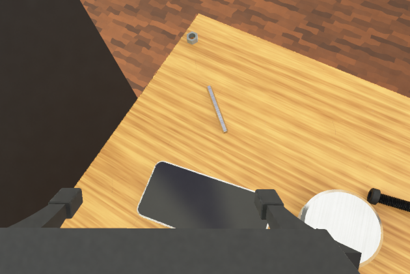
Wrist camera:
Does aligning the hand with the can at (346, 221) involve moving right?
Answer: Yes.
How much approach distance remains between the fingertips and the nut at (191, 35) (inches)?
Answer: Moving straight along its axis, the tool tip reaches the level of the nut at (191, 35) after 14.6 inches.
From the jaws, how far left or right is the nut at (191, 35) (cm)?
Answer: Taken left-right from the claw, the nut at (191, 35) is located 1.5 centimetres to the right.
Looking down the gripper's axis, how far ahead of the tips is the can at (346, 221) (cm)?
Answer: In the gripper's forward direction, the gap from the tips to the can at (346, 221) measures 15.0 centimetres.
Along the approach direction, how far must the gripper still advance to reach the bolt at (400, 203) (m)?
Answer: In the gripper's forward direction, the gap from the tips to the bolt at (400, 203) measures 0.172 metres.
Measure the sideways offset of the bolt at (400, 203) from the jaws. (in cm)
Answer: Lining my fingers up with the bolt at (400, 203) takes a sideways move of 24.8 centimetres to the right.
